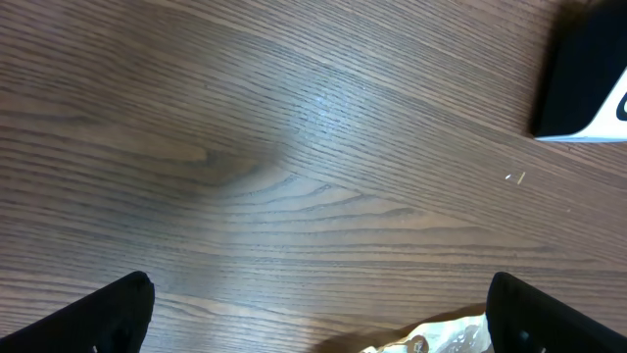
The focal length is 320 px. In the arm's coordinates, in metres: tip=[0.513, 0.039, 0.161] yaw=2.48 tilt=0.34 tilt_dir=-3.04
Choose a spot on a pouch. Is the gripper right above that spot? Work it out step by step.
Pouch: pixel (430, 337)
Going straight down, the gripper lands at: (260, 173)
Offset right in the image ≈ 0.176 m
Offset up in the image ≈ -0.186 m
Image right, in the arm's axes = (cos(yaw), sin(yaw)) = (cos(2.48), sin(2.48)) = (-0.789, 0.614)
Image up, in the arm's axes = (-sin(yaw), cos(yaw)) = (-0.614, -0.789)
Move = offset right × image right + offset up × image up = 0.176 × (-0.789, 0.614) + (-0.186) × (-0.614, -0.789) = (-0.025, 0.255) m
New position = tip + move = (0.513, 0.039) + (-0.025, 0.255) = (0.488, 0.294) m
Length of the move = √((-0.025)² + 0.255²) = 0.256 m
Lined up (within 0.02 m)? 0.256 ≥ 0.02, so no
